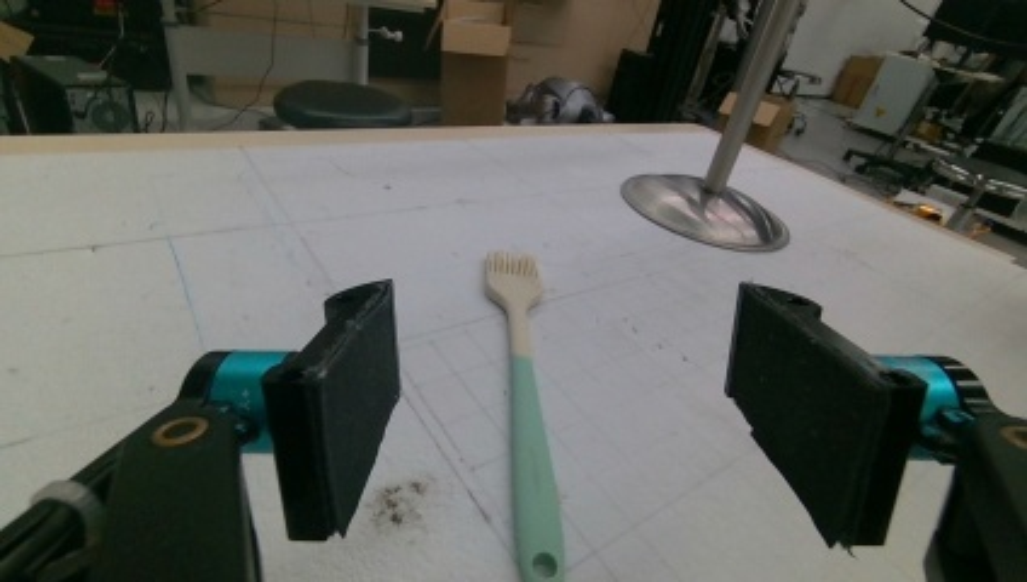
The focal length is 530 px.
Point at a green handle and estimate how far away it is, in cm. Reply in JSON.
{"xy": [536, 495], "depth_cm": 18.8}
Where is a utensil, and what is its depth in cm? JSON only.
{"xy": [512, 272], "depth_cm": 30.9}
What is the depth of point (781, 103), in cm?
263.8
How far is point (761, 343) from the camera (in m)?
0.095
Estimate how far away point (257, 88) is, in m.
1.784
